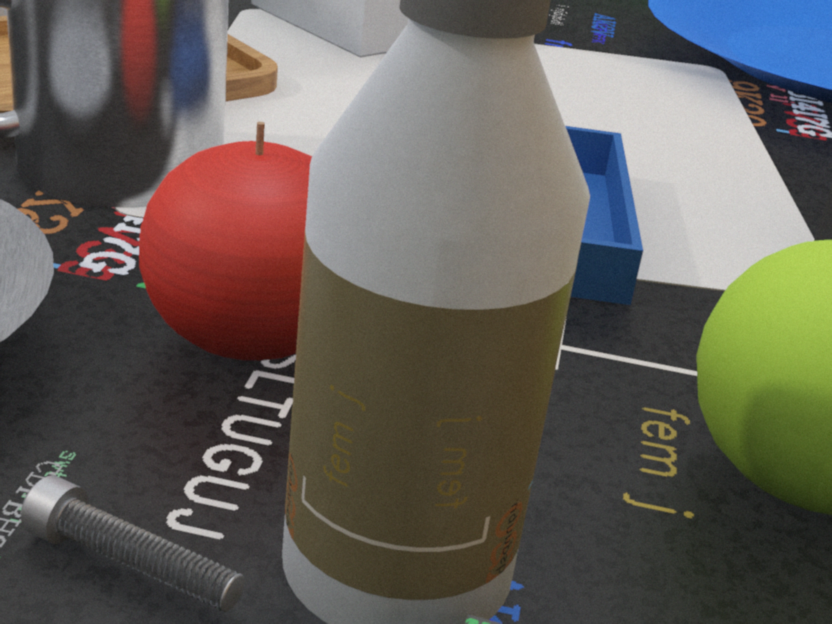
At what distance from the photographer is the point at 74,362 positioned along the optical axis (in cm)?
37.3

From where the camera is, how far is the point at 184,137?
1.532ft

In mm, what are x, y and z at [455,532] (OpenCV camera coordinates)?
(9, 51, 269)

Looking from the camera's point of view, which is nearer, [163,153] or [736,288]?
[736,288]

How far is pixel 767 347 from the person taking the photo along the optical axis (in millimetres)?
317

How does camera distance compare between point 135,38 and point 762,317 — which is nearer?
point 762,317

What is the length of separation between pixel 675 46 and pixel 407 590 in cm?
56.0

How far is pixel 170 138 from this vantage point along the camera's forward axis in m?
0.46

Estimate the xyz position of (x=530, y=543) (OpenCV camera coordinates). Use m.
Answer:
(0.032, 0.064, 0.322)

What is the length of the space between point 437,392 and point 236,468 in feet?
0.36

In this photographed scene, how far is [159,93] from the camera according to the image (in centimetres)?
45.0

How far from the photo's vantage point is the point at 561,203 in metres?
0.24

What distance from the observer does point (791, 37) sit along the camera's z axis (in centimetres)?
78.7

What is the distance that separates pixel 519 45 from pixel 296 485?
0.386 feet

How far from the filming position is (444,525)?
0.27 metres

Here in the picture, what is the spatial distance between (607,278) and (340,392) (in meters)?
0.21

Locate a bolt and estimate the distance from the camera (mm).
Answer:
(125, 543), 290 mm

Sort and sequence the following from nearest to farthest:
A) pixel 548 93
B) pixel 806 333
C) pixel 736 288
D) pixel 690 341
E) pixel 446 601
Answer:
pixel 548 93 < pixel 446 601 < pixel 806 333 < pixel 736 288 < pixel 690 341
